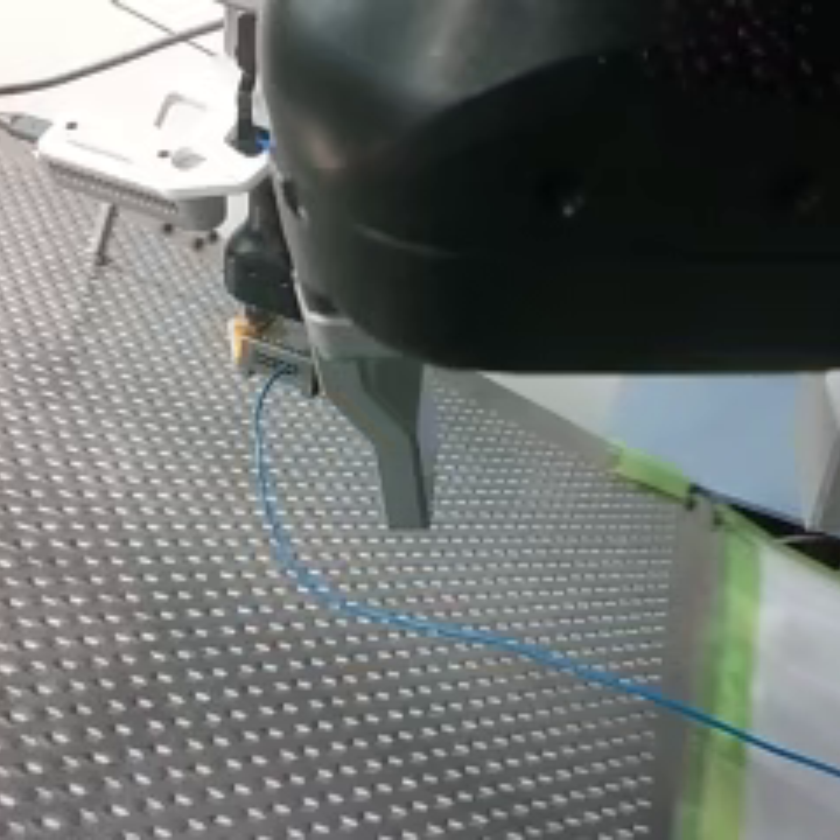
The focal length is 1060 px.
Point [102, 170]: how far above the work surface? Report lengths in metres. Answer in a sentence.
Measured up from the work surface, point [102, 170] is at 0.211m.
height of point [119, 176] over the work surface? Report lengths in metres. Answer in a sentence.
Relative to the work surface, the height of point [119, 176] is 0.213m.
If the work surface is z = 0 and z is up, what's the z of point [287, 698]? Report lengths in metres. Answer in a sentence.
Relative to the work surface, the height of point [287, 698] is 0.000m.
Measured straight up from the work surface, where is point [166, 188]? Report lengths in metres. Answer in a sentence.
Relative to the work surface, the height of point [166, 188] is 0.217m.
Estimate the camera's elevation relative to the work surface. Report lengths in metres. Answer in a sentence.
The camera is 0.394m above the work surface.
